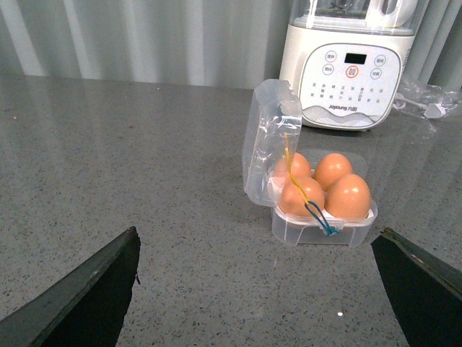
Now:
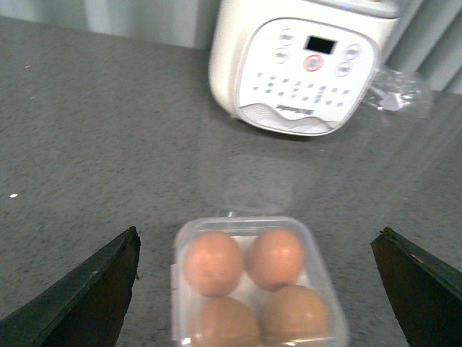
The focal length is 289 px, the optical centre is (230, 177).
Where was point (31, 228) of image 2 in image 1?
[177, 174]
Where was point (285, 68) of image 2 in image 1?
[332, 77]
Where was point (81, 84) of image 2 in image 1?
[189, 112]
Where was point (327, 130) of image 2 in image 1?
[371, 123]
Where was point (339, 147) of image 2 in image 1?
[386, 140]
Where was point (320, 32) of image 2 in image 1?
[354, 50]
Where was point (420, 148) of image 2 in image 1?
out of view
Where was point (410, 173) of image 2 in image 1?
[454, 155]
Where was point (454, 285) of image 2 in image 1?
on the gripper
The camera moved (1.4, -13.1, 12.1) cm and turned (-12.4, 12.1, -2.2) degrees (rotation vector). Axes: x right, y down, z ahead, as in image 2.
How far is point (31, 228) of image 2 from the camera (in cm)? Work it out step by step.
Match in image 1: (177, 174)
Lens distortion: small
With the camera's turn undone = (177, 174) rotated by (12.4, -12.1, 2.2) degrees = (109, 104)
Shift in y = 104 − 228 = -124 px
Pixels from centre = 104 − 177 = -73 px
Depth = (focal length × move down − pixels from centre × move ahead) / shift = (289 × (-13.1) − (-73) × 12.1) / (-124) = (-3785.9 − (-883.3)) / (-124) = -2902.6 / (-124) = 23.4 cm
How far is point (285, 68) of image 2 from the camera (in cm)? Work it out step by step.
Match in image 1: (332, 77)
Lens distortion: small
With the camera's turn undone = (332, 77) rotated by (12.4, -12.1, 2.2) degrees = (279, 11)
Shift in y = 11 − 68 = -57 px
Pixels from centre = 11 − 177 = -166 px
Depth = (focal length × move down − pixels from centre × move ahead) / shift = (289 × (-13.1) − (-166) × 12.1) / (-57) = (-3785.9 − (-2008.6)) / (-57) = -1777.3 / (-57) = 31.2 cm
